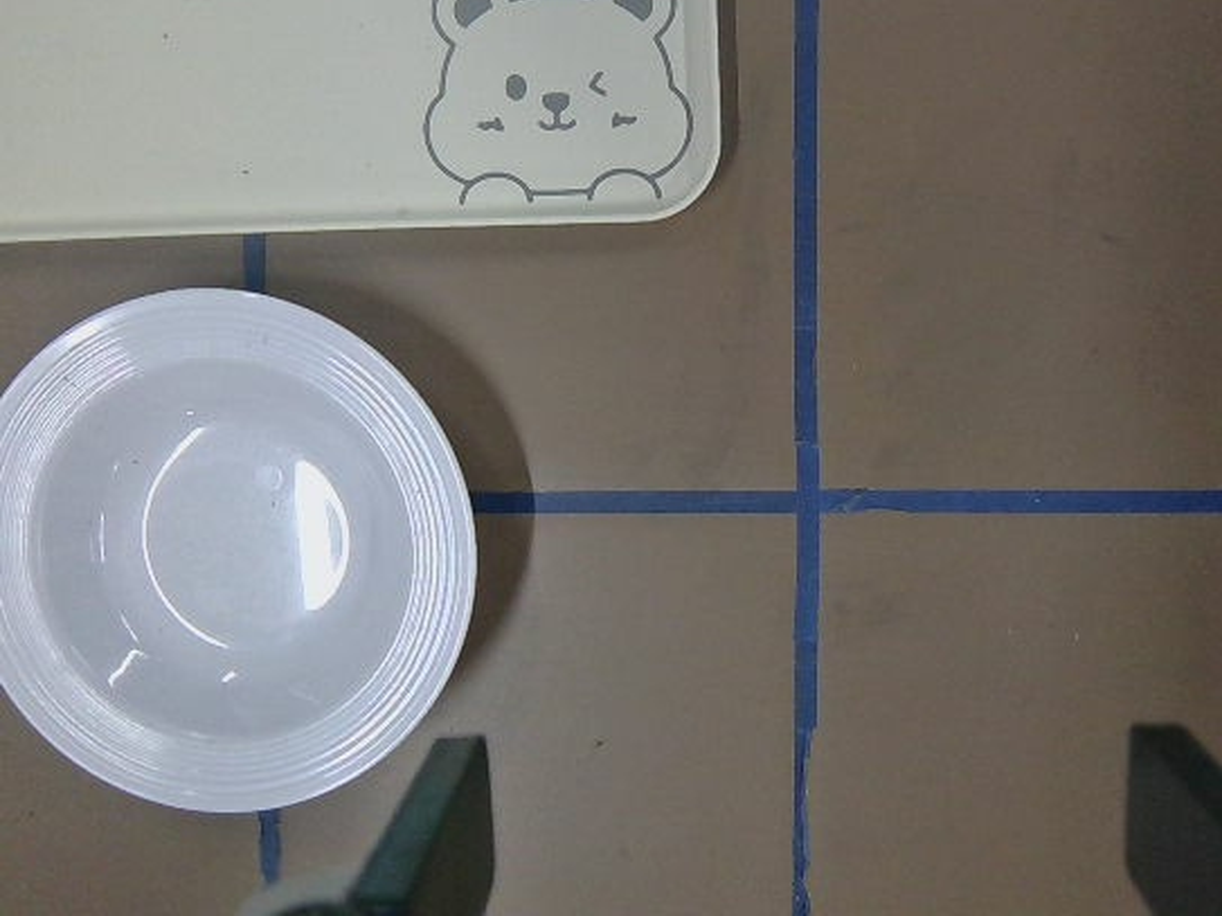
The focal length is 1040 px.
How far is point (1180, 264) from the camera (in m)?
0.447
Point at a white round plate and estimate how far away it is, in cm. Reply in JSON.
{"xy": [237, 527], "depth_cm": 46.2}
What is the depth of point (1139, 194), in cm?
44.6
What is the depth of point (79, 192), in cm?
45.7
